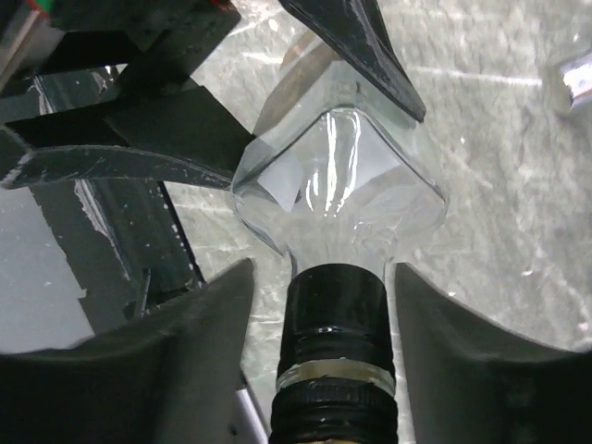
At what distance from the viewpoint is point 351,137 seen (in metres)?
0.123

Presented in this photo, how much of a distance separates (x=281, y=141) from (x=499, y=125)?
0.774 feet

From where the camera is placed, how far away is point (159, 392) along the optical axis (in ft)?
0.266

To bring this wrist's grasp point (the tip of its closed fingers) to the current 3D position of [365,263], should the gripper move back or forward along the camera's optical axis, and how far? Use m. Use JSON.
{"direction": "back", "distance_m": 0.040}

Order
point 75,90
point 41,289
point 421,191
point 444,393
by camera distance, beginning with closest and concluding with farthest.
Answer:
point 444,393, point 421,191, point 75,90, point 41,289

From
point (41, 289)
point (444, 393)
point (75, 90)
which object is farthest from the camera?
point (41, 289)

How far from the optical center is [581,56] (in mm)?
214

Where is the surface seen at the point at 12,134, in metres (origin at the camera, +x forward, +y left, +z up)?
(0.113, 0.074, 0.023)

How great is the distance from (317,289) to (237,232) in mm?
268

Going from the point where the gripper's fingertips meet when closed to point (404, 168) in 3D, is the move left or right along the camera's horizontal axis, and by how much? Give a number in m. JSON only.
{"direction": "right", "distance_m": 0.025}

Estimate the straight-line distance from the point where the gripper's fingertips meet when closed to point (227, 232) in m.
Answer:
0.226

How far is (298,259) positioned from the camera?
0.379 ft

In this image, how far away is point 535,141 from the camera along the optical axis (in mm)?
297

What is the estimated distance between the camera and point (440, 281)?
1.122 feet

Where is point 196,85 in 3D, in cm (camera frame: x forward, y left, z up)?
(19.2, 4.6, 6.4)

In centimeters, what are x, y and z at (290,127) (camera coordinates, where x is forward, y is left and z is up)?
(13.7, 0.1, 3.2)

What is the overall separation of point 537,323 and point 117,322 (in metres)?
0.391

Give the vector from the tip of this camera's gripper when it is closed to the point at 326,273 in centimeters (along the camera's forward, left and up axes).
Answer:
(-4.5, 0.2, 0.5)

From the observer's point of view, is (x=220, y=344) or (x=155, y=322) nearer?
(x=155, y=322)

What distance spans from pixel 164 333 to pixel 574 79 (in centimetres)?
24.6

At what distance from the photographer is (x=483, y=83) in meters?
0.292

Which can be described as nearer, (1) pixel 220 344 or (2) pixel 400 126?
(1) pixel 220 344

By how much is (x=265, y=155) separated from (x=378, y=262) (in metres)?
0.056

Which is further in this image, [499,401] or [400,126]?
[400,126]

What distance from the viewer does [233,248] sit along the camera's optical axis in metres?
0.367

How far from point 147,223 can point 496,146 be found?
30.5 centimetres

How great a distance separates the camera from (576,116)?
0.286 meters
